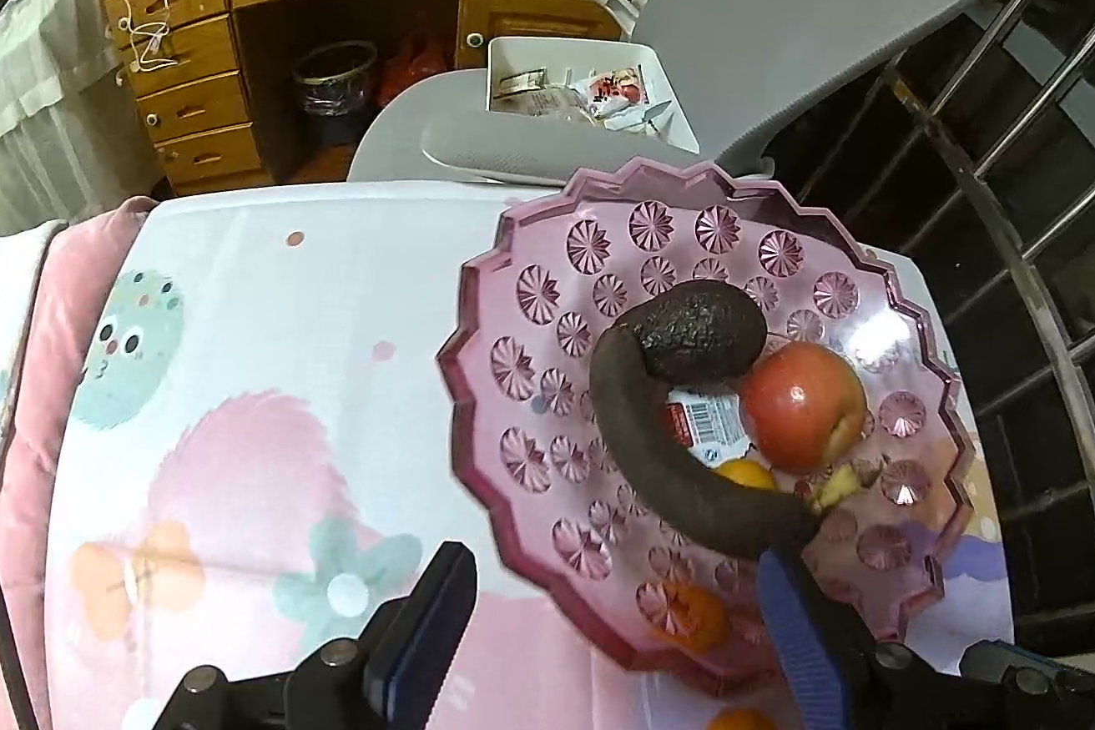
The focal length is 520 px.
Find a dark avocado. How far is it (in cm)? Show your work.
Location: (703, 332)
Edge pixels: (674, 287), (722, 379)
Size in pixels = √((722 - 674)² + (379 - 287)²) = 104 px
Actual size ≈ 5.2 cm
Depth = focal length × actual size / size in pixels = 520 × 5.2 / 104 = 26.0 cm
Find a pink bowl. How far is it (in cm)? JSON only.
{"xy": [573, 256], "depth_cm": 25.5}
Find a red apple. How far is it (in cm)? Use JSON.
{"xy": [805, 407], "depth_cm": 23.5}
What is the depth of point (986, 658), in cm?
13.4
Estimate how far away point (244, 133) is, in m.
0.834
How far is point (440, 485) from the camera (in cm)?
24.0
